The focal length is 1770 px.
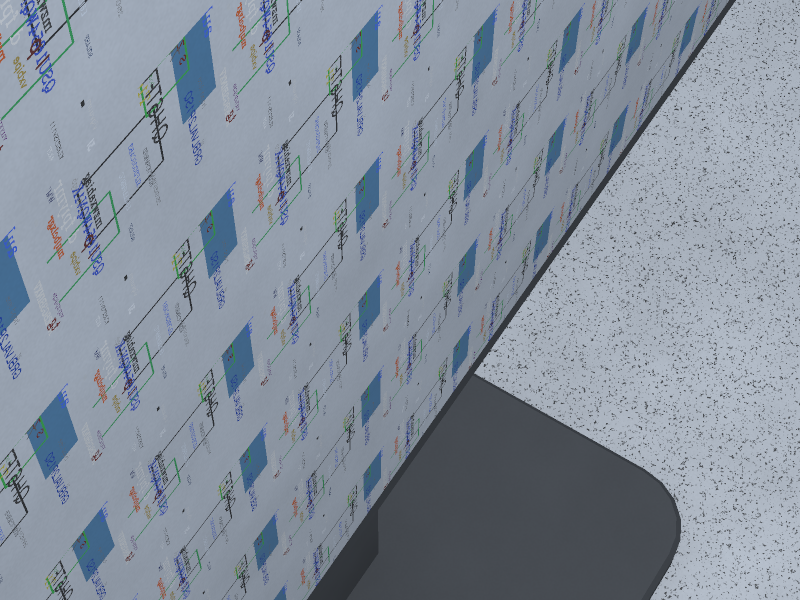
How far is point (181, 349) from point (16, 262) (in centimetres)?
8.0

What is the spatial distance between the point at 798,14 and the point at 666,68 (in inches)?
7.37

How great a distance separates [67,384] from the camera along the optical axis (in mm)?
309

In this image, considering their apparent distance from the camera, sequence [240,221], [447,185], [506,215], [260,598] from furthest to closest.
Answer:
[506,215], [260,598], [447,185], [240,221]

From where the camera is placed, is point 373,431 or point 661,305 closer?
point 373,431

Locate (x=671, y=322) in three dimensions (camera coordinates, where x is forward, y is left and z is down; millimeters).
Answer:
(700, -108, 9)

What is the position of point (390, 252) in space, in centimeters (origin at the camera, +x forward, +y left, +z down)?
(43.8, 0.2, -1.2)

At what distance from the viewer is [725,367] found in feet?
2.264

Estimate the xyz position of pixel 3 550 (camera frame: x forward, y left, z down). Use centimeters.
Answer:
(32.0, 7.2, 4.5)

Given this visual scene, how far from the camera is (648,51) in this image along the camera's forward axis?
1.903 ft

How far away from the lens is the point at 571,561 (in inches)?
25.13

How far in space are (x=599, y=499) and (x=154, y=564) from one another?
28.5cm

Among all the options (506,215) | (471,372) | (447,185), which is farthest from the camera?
(471,372)

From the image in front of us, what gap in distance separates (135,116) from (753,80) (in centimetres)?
52.1

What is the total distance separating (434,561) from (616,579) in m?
0.066

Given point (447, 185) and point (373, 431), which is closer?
point (447, 185)

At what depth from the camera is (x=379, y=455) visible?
1.734 feet

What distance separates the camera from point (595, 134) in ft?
1.875

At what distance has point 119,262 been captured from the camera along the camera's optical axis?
11.96 inches

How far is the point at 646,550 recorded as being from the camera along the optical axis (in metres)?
0.641

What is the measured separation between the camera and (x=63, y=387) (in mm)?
309

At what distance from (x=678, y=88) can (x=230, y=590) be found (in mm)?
379

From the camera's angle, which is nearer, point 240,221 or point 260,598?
point 240,221
